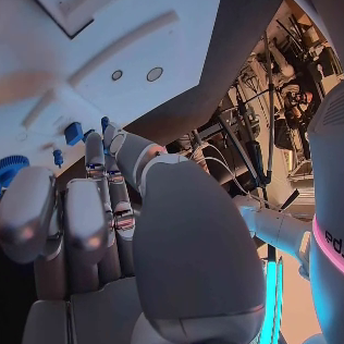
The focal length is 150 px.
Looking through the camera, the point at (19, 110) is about 3 in away.
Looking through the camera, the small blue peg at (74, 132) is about 6 in away.
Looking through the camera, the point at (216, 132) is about 59 in away.
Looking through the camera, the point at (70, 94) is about 5 in away.
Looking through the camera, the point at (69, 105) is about 5 in away.
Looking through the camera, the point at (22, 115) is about 4 in away.
